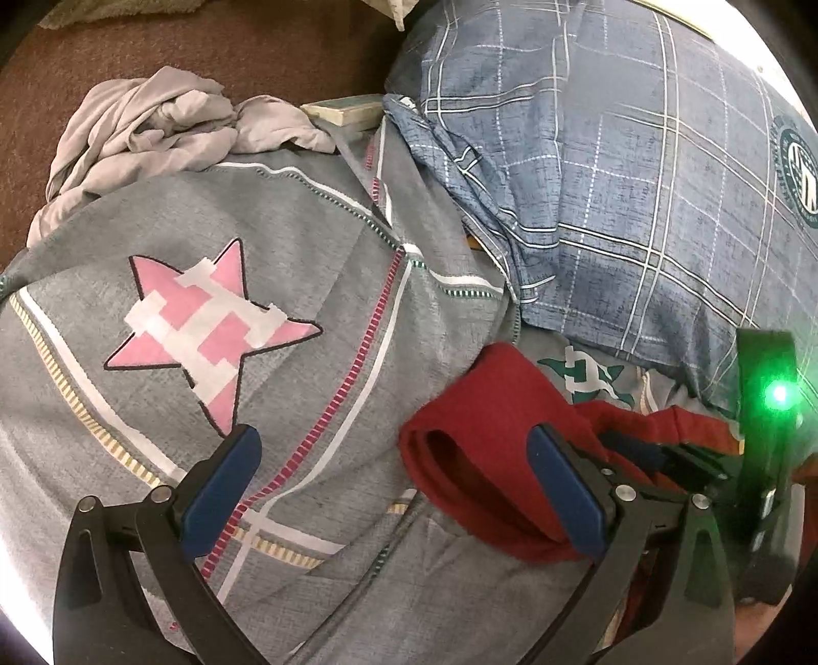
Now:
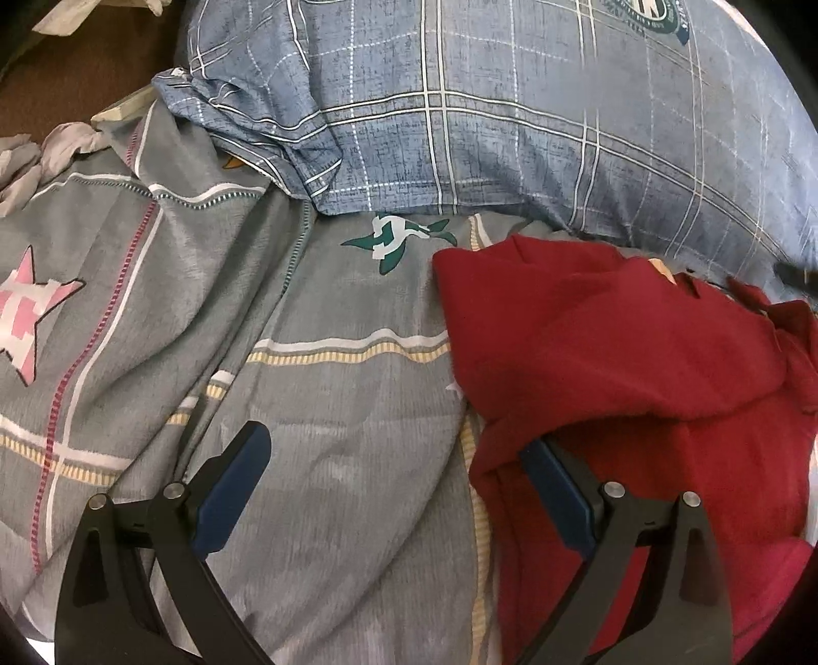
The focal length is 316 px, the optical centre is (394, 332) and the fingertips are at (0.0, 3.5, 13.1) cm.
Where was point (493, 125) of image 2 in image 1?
[686, 298]
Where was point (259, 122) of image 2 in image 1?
[504, 212]
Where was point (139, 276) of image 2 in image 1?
[391, 351]
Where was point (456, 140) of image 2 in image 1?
[656, 301]
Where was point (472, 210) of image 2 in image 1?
[640, 362]
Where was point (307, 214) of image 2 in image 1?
[517, 320]
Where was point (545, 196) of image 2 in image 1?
[696, 366]
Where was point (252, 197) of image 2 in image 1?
[498, 302]
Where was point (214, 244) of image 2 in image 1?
[466, 346]
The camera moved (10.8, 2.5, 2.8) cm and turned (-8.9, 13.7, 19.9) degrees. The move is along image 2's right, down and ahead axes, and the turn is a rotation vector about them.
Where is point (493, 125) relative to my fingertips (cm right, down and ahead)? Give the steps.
In image 1: (686, 298)
Lens distortion: large, but it mostly cancels out here
With the camera's turn undone = (686, 298) rotated by (8.9, -13.7, -19.9) degrees = (548, 182)
Shift in y = 182 - 125 = 57 px
Pixels from centre = 182 - 332 = -150 px
Depth = (focal length * move down - pixels from centre * move ahead) / shift = (316 * 2.5 - (-150) * 2.8) / 57 = (790 - (-420)) / 57 = 1210 / 57 = 21.2 cm
Right of the camera: about 8.2 cm
Down from the camera: about -17.3 cm
Offset = (right, down, depth) - fingertips = (8.2, -17.3, 21.2) - (0.0, 3.5, 13.1) = (8.2, -20.8, 8.1) cm
Would the fingertips close on that exact spot? no
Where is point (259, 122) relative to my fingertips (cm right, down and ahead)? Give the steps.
In image 1: (504, 212)
Lens distortion: too large to triangulate
Depth by eye: about 21.5 cm
Right of the camera: about -12.0 cm
Down from the camera: about -18.6 cm
Offset = (right, down, depth) - fingertips = (-12.0, -18.6, 21.5) - (0.0, 3.5, 13.1) = (-12.0, -22.1, 8.4) cm
Would the fingertips close on that exact spot? no
